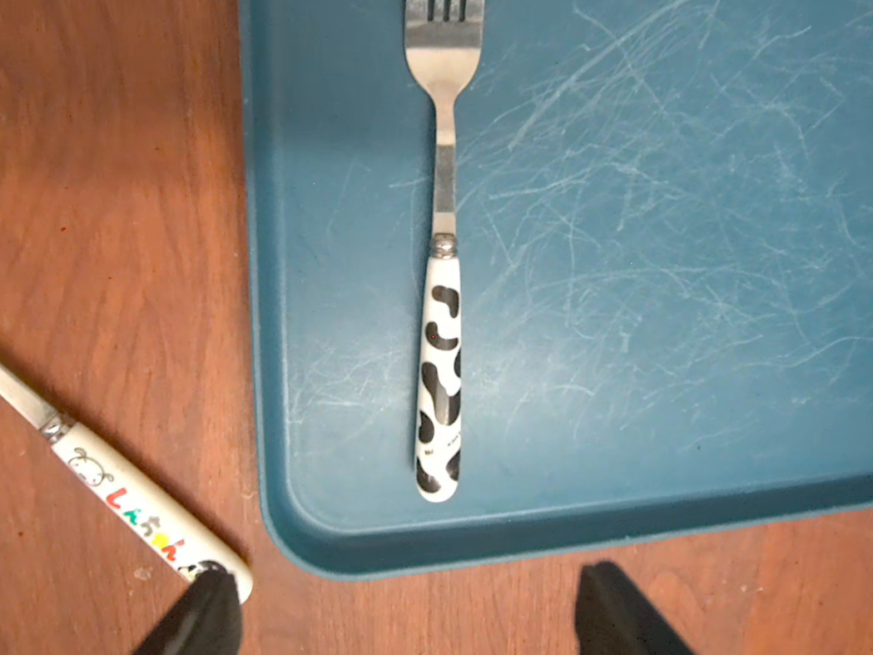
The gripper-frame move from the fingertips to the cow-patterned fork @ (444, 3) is 0.8 centimetres right, 7.6 centimetres up and 11.1 centimetres forward.
